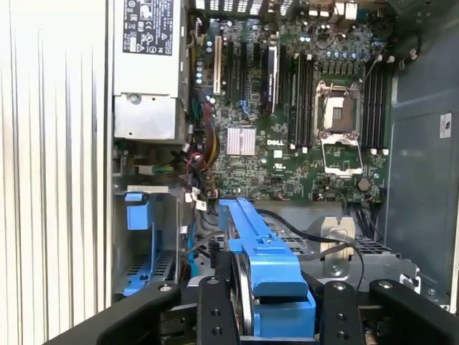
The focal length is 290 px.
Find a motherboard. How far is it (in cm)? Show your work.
Pixel: (303, 83)
Edges: (289, 199), (293, 19)
Apparent size = sqrt((293 - 289)^2 + (199 - 19)^2) = 180 px
Actual size: about 28.9 cm
Depth = focal length * actual size / apparent size = 290 * 28.9 / 180 = 46.6 cm
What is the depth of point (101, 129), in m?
0.294
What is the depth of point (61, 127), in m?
0.303
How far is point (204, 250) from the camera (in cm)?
40.1
